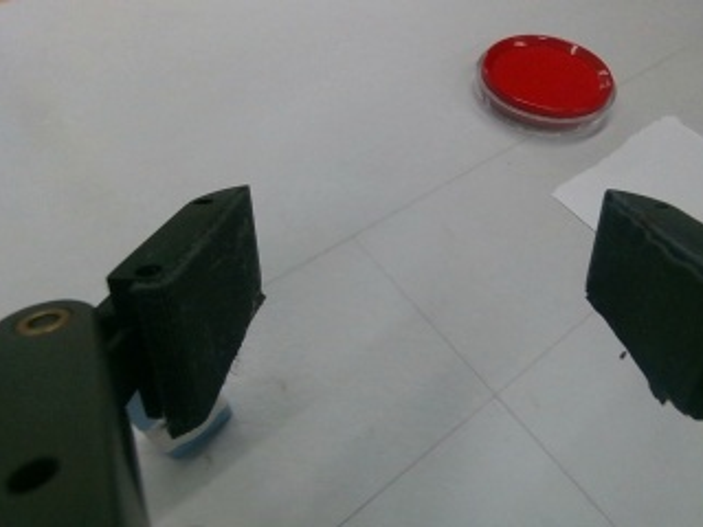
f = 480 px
farther of point <304, 53> and point <69, 249>:
point <304, 53>
farther of point <389, 286> and point <106, 55>:
point <106, 55>
camera depth of point <148, 479>:
159 millimetres
d(point <106, 55>, point <148, 479>):
252 millimetres
depth to point <458, 396>:
172 millimetres
point-to-point distance point <389, 286>–point <304, 53>:
179 millimetres
viewer distance to point <251, 499>:
154 millimetres
